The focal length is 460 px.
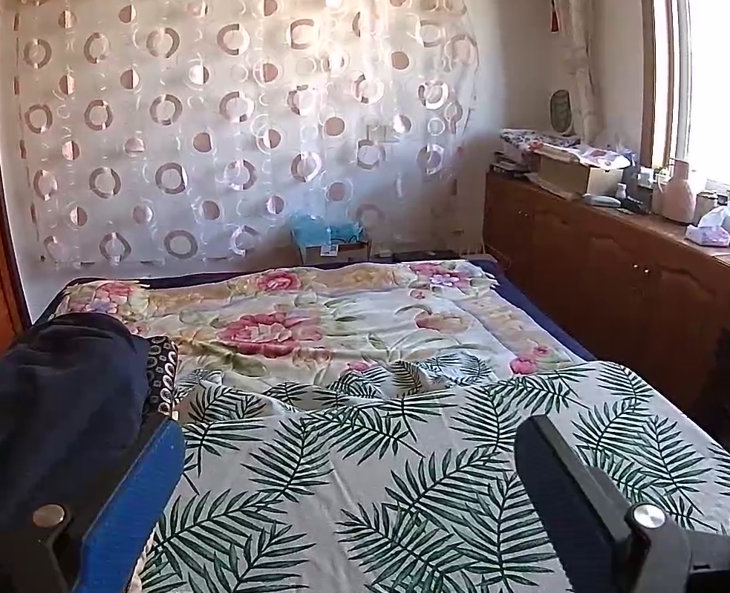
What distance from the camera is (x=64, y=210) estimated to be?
1.75 meters

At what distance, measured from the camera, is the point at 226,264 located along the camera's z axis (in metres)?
2.06

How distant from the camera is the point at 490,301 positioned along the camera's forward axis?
4.435 ft

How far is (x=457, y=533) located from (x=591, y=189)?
169.4 cm

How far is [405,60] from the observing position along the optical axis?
1.93 metres

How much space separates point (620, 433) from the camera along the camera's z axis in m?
0.40

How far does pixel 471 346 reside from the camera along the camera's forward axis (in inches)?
43.11

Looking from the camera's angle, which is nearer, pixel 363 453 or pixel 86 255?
pixel 363 453

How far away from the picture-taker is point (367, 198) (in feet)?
7.00

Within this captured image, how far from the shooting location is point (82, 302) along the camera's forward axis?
1.17 metres

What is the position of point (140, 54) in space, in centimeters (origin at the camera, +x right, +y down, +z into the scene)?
(-95.2, -104.6, 160.1)

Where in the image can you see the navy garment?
[56,404]

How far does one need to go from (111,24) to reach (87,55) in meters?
0.17

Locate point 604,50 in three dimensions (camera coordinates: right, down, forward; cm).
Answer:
(115.5, -117.2, 174.9)

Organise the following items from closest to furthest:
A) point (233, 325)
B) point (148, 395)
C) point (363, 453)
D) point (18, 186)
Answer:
point (148, 395) < point (363, 453) < point (233, 325) < point (18, 186)

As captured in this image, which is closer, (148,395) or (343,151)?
(148,395)

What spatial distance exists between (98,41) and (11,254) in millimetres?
1137

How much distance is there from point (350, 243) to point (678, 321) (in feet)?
4.49
